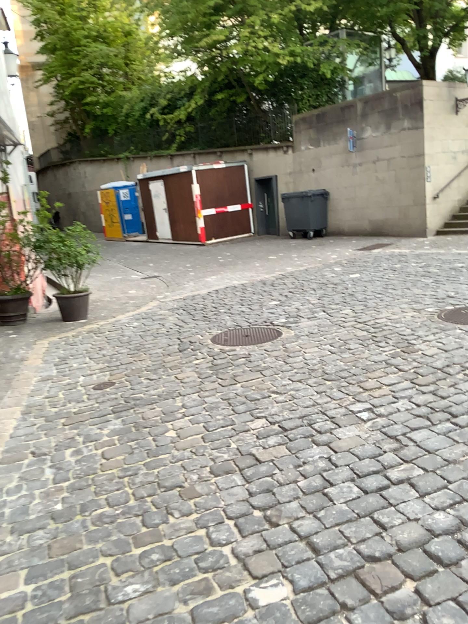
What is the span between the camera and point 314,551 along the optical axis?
2.04 m

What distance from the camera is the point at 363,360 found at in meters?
4.08

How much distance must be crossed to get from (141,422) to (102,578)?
4.60 ft

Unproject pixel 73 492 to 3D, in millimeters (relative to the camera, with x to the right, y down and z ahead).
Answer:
(-820, 924, 2623)

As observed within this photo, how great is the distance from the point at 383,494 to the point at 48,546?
4.89 feet

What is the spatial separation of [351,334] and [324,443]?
2.09m

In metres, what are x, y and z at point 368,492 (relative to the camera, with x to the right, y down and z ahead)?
(0.61, 0.84, 2.38)

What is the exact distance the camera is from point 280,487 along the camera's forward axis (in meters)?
2.49

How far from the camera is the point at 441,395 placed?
3305mm

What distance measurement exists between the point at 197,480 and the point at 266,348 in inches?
85.2

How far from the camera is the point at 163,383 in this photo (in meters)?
4.07

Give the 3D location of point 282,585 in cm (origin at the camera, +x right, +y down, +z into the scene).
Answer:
(17, 100, 189)

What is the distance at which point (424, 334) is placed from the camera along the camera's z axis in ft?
14.9

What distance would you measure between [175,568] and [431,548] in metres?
1.00

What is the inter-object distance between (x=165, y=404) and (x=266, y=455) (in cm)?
107

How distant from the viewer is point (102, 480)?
2713 millimetres

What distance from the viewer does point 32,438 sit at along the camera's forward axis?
3285 mm

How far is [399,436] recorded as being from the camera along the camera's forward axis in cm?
284
